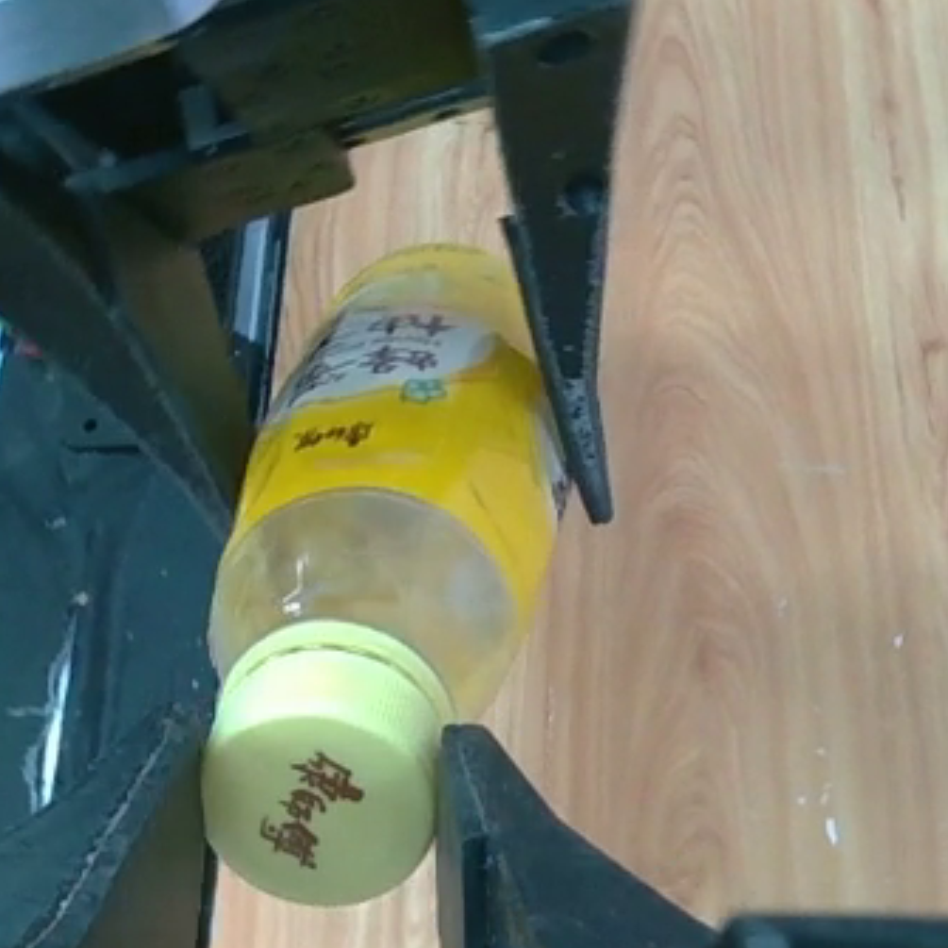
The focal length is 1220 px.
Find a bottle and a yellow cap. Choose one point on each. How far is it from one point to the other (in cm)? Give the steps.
Bottle: at (403, 488), depth ≈ 18.0 cm
Yellow cap: at (335, 711), depth ≈ 13.5 cm
Difference across the image ≈ 3.0 cm
Depth difference = 18.0 - 13.5 = 4.5 cm
Distance = √(difference across the image² + depth difference²) = √(3.0² + 4.5²) = 5.4 cm
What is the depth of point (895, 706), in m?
0.408
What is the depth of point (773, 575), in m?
0.433
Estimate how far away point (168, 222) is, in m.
0.233
